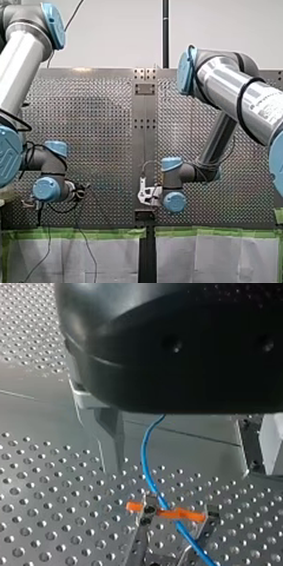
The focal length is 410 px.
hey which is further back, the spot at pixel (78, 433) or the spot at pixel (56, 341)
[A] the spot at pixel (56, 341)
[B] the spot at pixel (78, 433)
A

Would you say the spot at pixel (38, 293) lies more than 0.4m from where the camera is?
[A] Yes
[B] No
A

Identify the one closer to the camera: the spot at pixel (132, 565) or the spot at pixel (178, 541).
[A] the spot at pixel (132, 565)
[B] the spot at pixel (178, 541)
A

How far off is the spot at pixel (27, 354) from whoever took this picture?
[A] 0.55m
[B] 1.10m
A

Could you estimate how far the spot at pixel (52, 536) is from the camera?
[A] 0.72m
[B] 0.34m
B

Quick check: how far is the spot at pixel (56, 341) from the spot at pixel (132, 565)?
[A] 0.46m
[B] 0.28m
A

